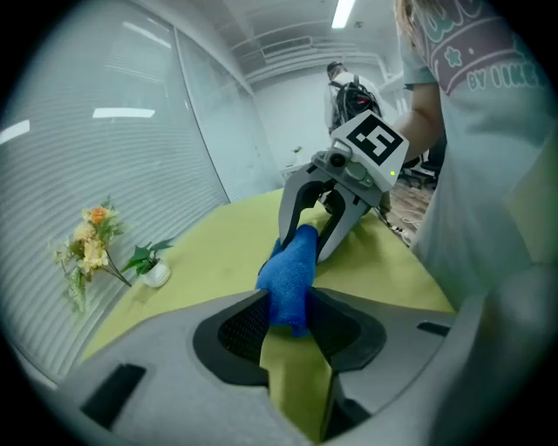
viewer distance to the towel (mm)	110
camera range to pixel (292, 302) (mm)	95
